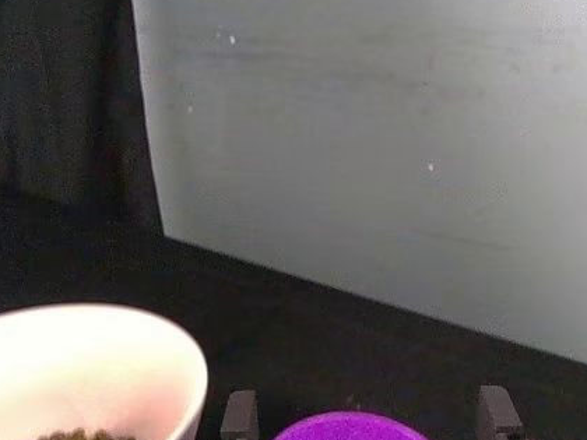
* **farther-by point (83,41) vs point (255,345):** 17.3 in.
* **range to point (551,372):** 14.4 in.
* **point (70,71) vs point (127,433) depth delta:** 22.4 in.
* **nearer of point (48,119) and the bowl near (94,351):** The bowl near (94,351).
